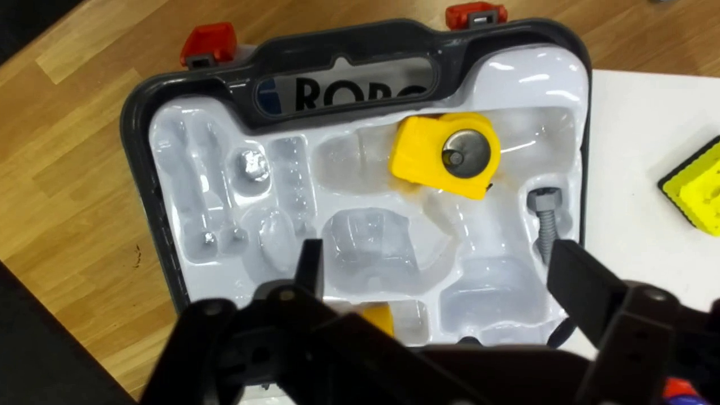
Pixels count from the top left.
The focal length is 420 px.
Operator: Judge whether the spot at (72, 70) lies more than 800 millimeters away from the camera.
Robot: No
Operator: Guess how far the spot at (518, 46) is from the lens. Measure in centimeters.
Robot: 24.1 centimeters
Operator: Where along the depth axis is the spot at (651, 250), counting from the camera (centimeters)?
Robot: 32.4 centimeters
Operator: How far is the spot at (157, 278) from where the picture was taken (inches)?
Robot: 18.6 inches
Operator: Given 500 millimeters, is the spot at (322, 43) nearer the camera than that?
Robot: Yes
